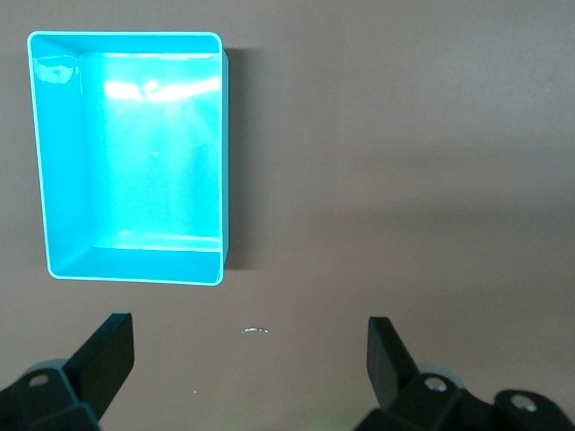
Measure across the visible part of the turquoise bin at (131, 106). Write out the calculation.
Physical size ≈ 24.4 cm
Edge pixels: (38, 157), (226, 157)
Size in pixels = 226 - 38 = 188 px
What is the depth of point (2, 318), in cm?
66.3
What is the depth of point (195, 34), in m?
0.468
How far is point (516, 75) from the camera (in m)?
0.557
